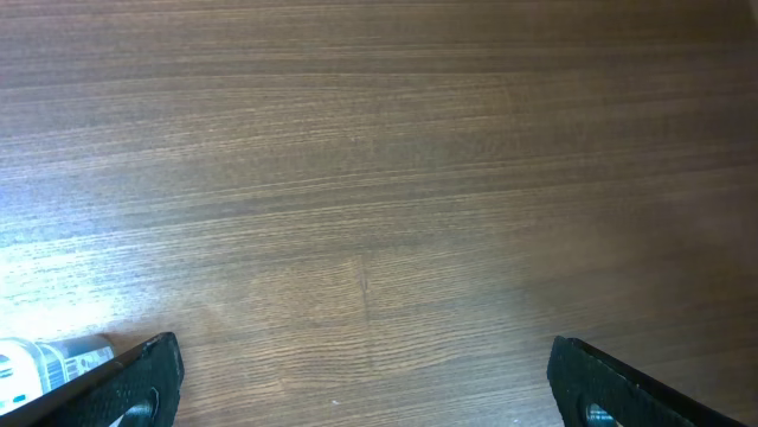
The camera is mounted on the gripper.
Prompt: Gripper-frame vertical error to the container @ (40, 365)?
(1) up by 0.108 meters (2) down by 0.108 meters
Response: (2)

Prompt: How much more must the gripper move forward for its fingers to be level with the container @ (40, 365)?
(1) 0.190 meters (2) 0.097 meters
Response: (2)

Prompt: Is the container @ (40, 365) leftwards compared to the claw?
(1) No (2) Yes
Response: (2)

